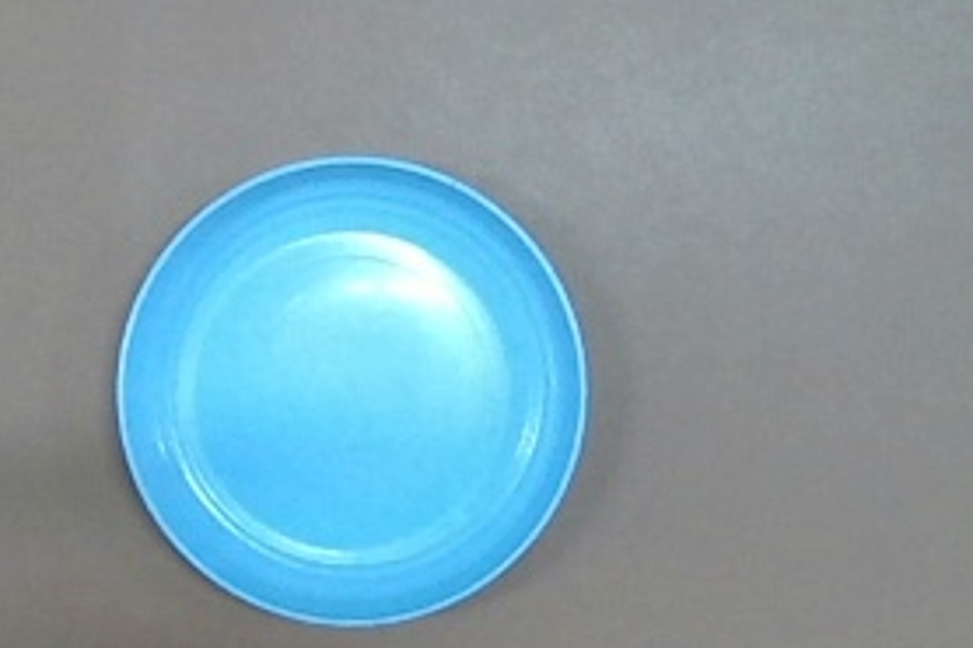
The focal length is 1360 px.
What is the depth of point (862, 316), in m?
0.565
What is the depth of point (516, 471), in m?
0.578
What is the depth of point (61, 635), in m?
0.622
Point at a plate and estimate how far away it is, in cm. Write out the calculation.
Pixel: (351, 394)
Edges: (120, 392), (586, 392)
Size in pixels = 586 - 120 = 466 px
Actual size ≈ 19.6 cm
Distance = focal length * actual size / size in pixels = 1360 * 19.6 / 466 = 57.2 cm
